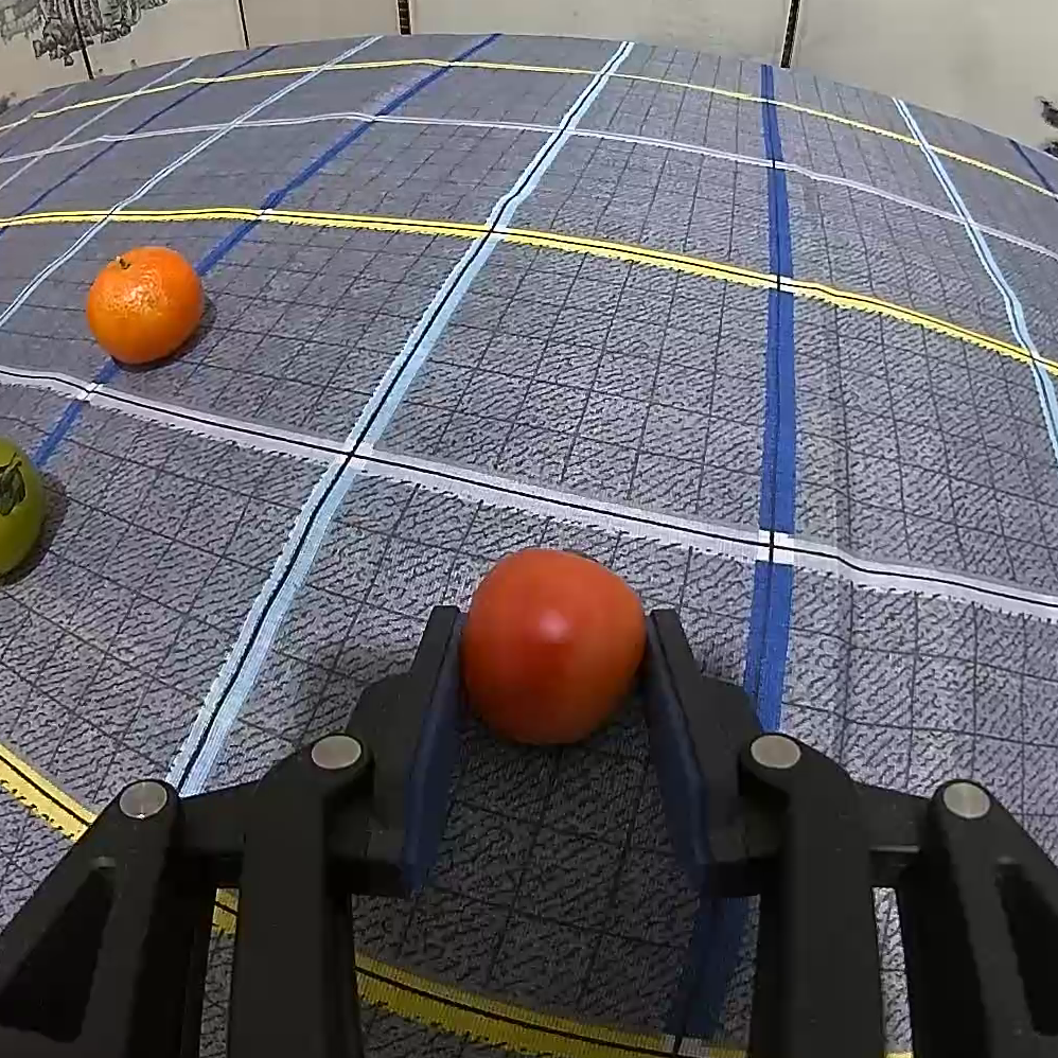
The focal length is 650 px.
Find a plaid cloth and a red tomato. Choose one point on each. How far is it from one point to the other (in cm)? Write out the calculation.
Plaid cloth: pixel (876, 403), depth ≈ 17.2 cm
Red tomato: pixel (554, 647), depth ≈ 9.8 cm
Offset across the image ≈ 10.5 cm
Depth offset = 17.2 - 9.8 = 7.4 cm
Total distance = √(offset across the image² + depth offset²) = √(10.5² + 7.4²) = 12.8 cm
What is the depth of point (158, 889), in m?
0.048
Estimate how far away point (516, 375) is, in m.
0.177
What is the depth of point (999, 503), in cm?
14.9
